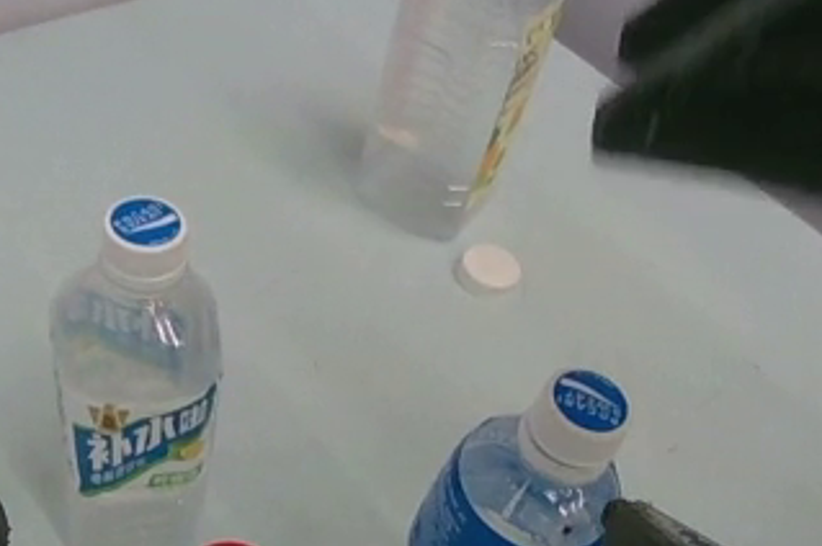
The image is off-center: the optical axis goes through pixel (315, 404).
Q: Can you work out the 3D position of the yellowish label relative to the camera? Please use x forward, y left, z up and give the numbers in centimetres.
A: (57.2, -12.8, 20.9)
